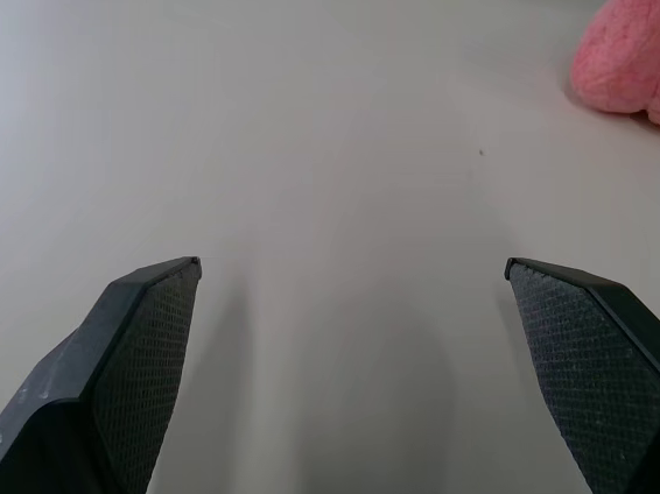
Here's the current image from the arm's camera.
Which is the more faraway one, the peach near <636, 53> or the surface at <307, 276>? -> The peach near <636, 53>.
Which is the more faraway one, the surface at <152, 337> or the surface at <519, 276>? -> The surface at <519, 276>.
Which is the more faraway one, the surface at <370, 347> or the surface at <582, 440>? -> The surface at <370, 347>.
